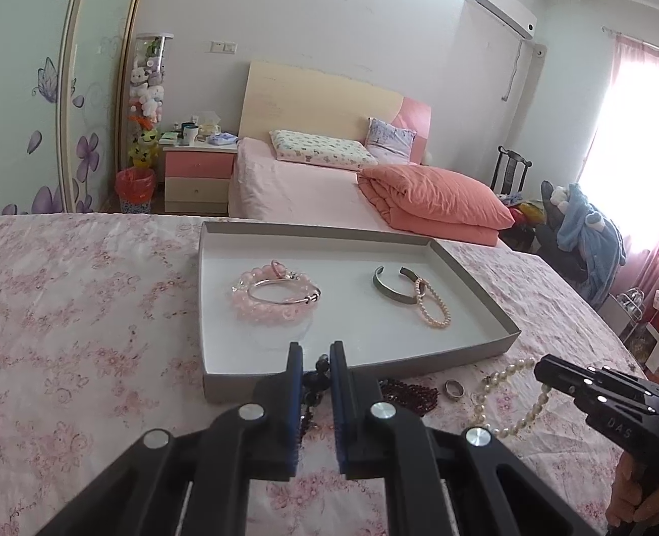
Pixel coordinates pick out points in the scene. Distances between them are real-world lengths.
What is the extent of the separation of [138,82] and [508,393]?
85.21 inches

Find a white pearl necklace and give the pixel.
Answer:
(522, 401)

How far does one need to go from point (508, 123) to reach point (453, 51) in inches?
41.19

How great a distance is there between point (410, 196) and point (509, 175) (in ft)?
5.942

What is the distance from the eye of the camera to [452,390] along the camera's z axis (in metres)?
0.255

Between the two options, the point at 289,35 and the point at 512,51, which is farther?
the point at 512,51

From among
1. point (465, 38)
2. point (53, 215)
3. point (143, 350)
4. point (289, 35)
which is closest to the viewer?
point (143, 350)

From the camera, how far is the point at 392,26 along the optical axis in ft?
5.944

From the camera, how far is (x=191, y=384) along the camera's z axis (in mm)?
199

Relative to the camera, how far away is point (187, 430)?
0.553 feet

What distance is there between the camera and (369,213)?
55.36 inches

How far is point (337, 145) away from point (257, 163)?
2.029ft

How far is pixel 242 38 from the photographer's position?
1.612m

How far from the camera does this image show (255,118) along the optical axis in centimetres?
190.9

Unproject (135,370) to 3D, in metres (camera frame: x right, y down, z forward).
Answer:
(-0.145, 0.077, 0.191)

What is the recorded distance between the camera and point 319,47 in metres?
1.803

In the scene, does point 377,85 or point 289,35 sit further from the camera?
point 377,85

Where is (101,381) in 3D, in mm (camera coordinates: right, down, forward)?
(-167, 83, 172)
